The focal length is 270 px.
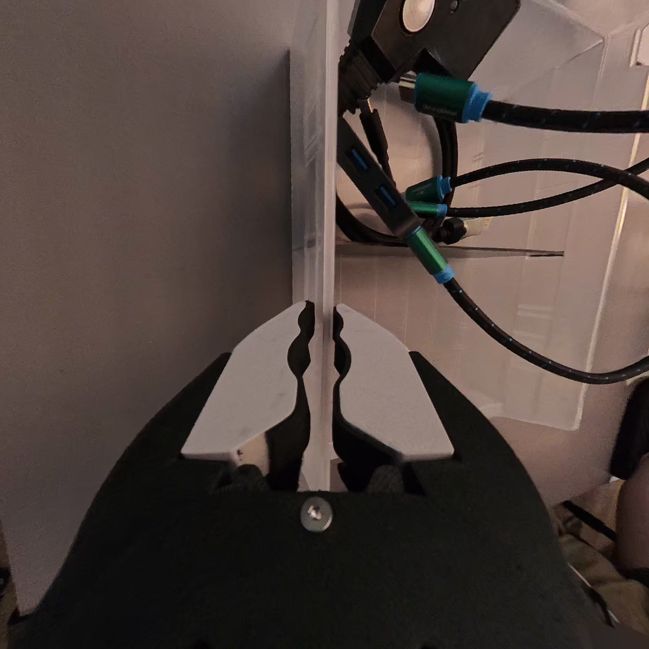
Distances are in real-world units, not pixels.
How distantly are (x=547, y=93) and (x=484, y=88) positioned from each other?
4.3cm

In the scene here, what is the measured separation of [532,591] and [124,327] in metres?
0.215

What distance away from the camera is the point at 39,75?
143mm

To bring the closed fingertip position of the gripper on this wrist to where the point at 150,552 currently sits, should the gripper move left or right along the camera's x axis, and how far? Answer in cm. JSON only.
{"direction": "left", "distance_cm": 2.8}

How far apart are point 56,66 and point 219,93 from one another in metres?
0.081

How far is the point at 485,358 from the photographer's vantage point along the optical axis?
263 mm

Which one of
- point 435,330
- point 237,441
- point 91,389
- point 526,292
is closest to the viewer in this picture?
point 237,441

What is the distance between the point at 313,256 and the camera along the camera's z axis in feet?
0.452

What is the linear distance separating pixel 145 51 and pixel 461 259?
0.272 metres

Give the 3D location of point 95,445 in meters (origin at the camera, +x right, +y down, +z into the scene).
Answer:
(-0.155, 0.082, 0.184)

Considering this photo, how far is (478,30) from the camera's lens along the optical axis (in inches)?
4.95

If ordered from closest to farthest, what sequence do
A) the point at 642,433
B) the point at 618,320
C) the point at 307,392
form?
the point at 307,392
the point at 618,320
the point at 642,433

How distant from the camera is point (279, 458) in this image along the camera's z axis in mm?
70

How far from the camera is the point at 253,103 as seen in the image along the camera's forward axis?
0.180 meters

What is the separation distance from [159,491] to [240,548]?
0.023m

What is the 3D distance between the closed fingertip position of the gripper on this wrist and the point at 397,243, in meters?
0.086

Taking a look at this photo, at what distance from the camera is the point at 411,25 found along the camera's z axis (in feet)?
0.385

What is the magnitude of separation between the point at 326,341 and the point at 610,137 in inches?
8.91

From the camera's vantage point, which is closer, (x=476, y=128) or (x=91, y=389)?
(x=91, y=389)

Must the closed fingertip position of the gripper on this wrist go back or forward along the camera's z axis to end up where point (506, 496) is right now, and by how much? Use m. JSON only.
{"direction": "back", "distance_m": 0.088}

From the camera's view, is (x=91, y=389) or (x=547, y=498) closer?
(x=91, y=389)

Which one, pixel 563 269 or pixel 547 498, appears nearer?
pixel 563 269

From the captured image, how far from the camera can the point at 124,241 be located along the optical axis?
16.9 centimetres

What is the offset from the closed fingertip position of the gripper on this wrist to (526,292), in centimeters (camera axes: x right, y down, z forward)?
(17.1, -1.9, 8.5)

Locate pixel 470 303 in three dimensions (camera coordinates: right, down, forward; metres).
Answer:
(0.075, -0.011, 0.140)

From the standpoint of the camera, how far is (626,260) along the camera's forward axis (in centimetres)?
37.4

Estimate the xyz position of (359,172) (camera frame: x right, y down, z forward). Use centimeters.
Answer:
(1.5, -6.4, 11.5)
